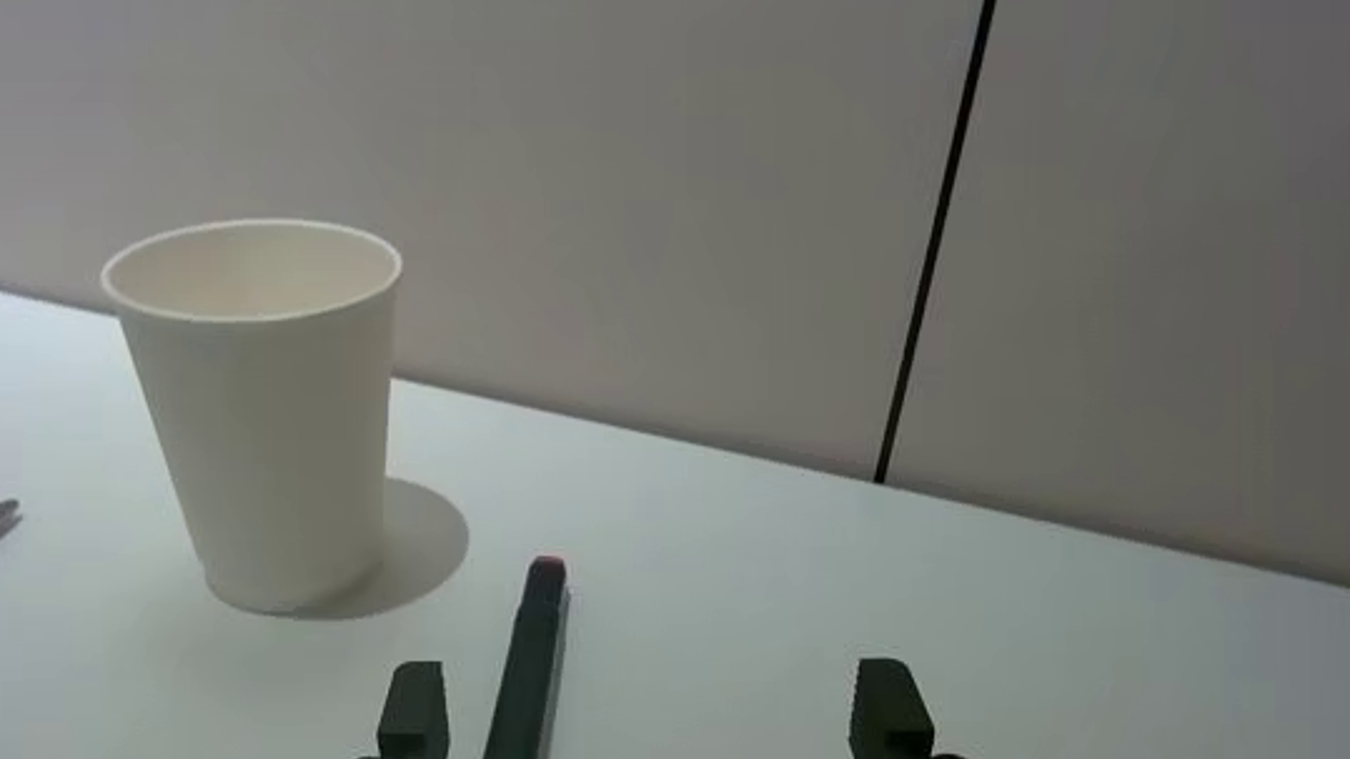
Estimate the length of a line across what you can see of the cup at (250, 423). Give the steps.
Actual size ~ 13.0 cm
Endpoints: (250, 221), (250, 607)
Size in pixels = 607 - 221 = 386 px
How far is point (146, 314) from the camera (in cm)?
26.6
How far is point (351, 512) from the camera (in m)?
0.326
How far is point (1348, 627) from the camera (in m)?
0.361
